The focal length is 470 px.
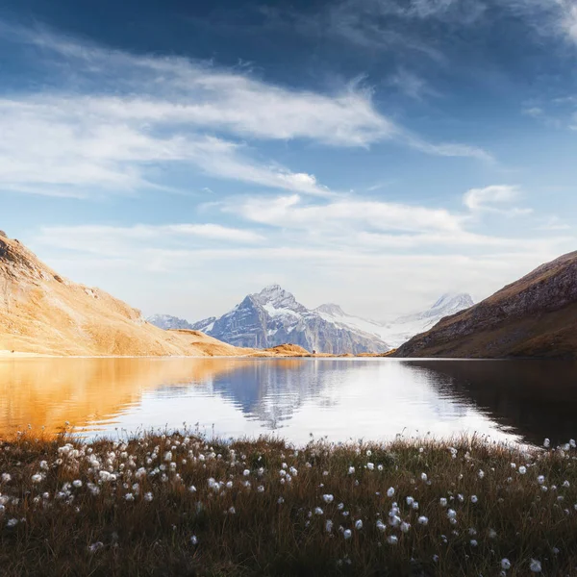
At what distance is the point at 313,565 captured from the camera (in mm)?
5551

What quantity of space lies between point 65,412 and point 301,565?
87.0 ft

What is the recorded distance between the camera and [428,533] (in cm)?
644

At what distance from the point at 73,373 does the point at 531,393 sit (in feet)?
186

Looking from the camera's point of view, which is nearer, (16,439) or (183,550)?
(183,550)

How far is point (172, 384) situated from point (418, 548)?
50.8 m

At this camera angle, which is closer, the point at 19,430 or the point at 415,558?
the point at 415,558

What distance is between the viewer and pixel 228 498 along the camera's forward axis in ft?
24.8

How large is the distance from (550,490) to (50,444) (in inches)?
538

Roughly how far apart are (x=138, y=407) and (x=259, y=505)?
27220 mm

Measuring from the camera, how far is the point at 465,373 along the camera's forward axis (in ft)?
253

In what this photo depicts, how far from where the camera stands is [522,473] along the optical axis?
34.0ft

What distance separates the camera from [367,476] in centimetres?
970

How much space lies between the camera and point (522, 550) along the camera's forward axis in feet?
20.3

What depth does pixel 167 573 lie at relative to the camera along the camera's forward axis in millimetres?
5289

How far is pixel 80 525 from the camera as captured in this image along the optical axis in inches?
273

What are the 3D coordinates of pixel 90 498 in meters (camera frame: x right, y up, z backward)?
(-3.31, -3.52, -7.84)

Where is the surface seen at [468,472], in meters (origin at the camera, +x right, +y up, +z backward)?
(4.20, -4.29, -10.91)

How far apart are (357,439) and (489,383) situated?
129ft

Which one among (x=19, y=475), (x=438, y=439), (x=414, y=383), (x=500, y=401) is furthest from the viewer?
(x=414, y=383)

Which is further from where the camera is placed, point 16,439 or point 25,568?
point 16,439

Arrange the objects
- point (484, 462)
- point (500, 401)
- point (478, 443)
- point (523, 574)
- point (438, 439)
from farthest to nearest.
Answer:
point (500, 401), point (438, 439), point (478, 443), point (484, 462), point (523, 574)

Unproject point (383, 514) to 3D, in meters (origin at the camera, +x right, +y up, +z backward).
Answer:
(1.44, -3.45, -7.14)
